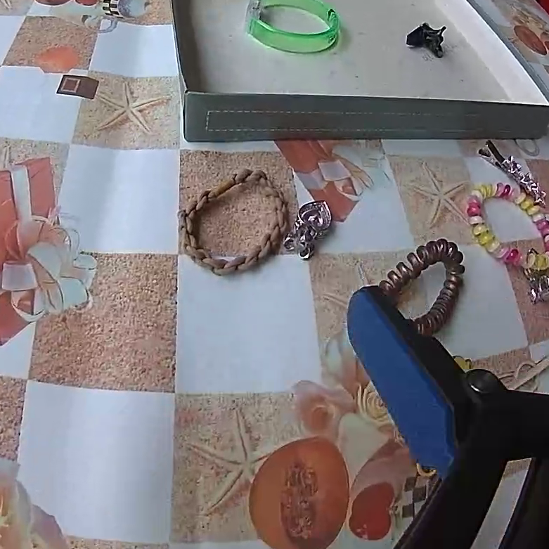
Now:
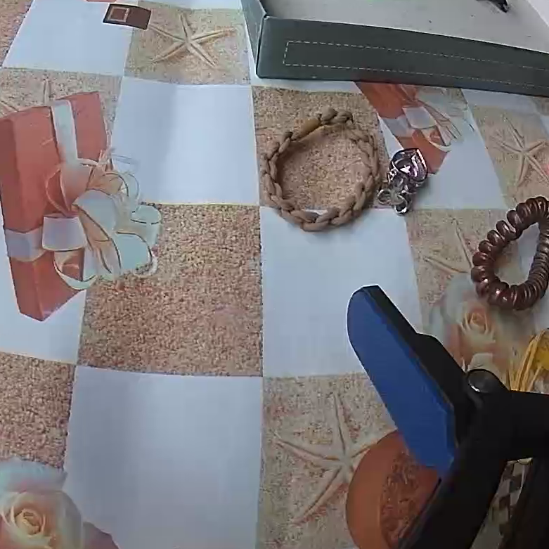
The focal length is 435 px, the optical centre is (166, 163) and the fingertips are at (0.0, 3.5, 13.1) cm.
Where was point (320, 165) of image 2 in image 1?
[235, 218]
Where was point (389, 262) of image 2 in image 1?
[290, 300]
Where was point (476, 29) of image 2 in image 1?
[402, 82]
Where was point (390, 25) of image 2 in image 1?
[307, 91]
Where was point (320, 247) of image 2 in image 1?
[228, 288]
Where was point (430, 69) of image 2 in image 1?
[346, 126]
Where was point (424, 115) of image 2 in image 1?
[339, 168]
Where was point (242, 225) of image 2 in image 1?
[162, 270]
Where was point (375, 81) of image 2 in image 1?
[294, 139]
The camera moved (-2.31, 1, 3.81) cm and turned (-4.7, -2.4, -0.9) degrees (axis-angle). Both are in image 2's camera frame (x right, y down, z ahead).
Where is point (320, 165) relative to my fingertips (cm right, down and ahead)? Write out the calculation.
Same point in image 1: (235, 218)
Lens distortion: too large to triangulate
Depth by eye ≈ 18.0 cm
Right of the camera ≈ 6.7 cm
Down from the camera ≈ 0.0 cm
Offset = (right, down, depth) - fingertips = (6.7, 0.0, 18.0) - (0.0, 3.5, 13.1) = (6.7, -3.5, 4.9) cm
Between the fingers? no
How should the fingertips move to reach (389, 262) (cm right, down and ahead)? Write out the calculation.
Same point in image 1: (290, 300)
Lens distortion: too large to triangulate
Depth by eye ≈ 15.1 cm
Right of the camera ≈ 8.7 cm
Down from the camera ≈ 3.9 cm
Offset = (right, down, depth) - fingertips = (8.7, 3.9, 15.1) - (0.0, 3.5, 13.1) = (8.7, 0.4, 2.0) cm
Between the fingers? no
